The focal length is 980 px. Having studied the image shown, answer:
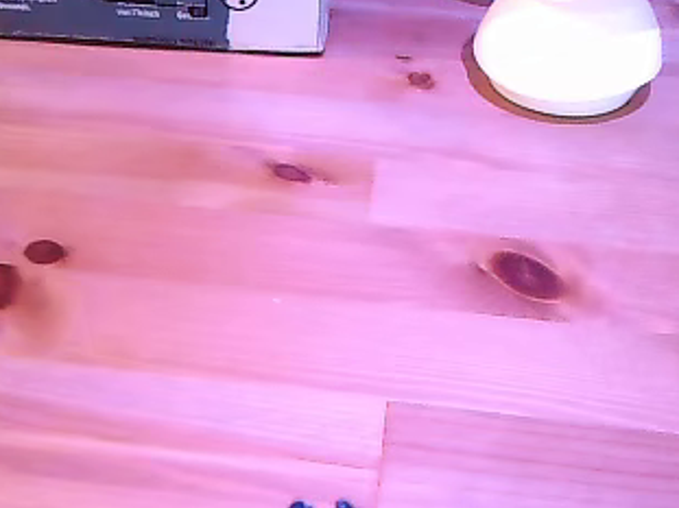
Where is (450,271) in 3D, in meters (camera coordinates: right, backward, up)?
(0.042, -0.377, -0.007)

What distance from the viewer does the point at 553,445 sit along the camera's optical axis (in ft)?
1.010

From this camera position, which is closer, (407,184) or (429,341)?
(429,341)

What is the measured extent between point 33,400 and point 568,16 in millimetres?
271

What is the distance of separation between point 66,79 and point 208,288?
174mm

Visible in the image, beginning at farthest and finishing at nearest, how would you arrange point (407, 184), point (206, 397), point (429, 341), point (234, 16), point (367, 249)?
point (234, 16), point (407, 184), point (367, 249), point (429, 341), point (206, 397)

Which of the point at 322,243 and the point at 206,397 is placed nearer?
the point at 206,397

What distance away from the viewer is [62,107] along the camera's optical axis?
1.498 ft

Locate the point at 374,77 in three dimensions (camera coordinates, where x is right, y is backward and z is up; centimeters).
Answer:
(1.7, -49.6, 8.7)

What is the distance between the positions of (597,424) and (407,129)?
7.36 inches

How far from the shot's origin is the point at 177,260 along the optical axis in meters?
0.373

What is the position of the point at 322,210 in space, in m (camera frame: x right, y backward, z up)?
(-0.007, -0.404, 0.018)

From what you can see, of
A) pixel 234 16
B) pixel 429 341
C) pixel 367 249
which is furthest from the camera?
pixel 234 16

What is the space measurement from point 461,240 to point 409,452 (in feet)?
0.378

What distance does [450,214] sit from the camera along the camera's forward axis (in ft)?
1.332

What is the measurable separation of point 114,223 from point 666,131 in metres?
0.256

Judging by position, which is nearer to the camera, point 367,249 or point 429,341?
point 429,341

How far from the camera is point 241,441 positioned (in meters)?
0.302

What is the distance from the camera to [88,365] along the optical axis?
325 millimetres

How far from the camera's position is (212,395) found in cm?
31.7

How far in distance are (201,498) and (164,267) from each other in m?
0.112

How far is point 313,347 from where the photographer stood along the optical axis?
0.339 metres

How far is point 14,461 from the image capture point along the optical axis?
0.291m
